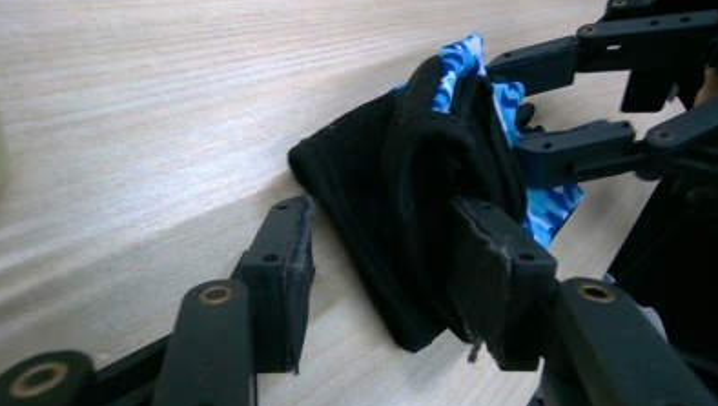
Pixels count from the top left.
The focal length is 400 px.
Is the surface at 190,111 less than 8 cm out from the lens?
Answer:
nope
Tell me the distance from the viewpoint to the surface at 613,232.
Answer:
Roughly 21.6 cm from the viewpoint.
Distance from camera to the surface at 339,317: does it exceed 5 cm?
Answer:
yep
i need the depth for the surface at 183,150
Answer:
The depth is 10.4 cm.
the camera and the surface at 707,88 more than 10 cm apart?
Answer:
yep
